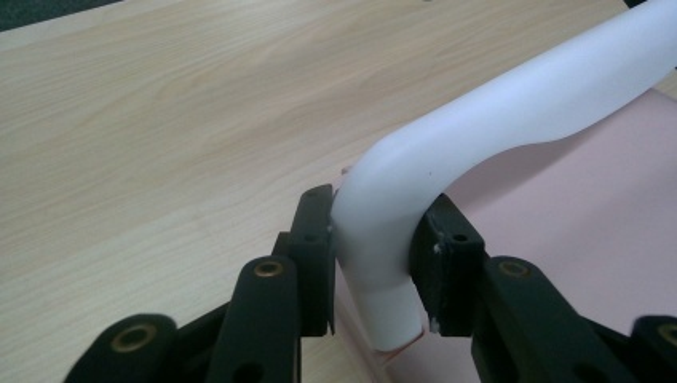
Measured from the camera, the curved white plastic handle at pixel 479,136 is 9 cm away.
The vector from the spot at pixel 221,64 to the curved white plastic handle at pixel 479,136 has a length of 31 cm.
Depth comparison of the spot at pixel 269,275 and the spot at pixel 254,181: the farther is the spot at pixel 254,181.
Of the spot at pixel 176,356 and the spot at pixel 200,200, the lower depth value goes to the spot at pixel 176,356.
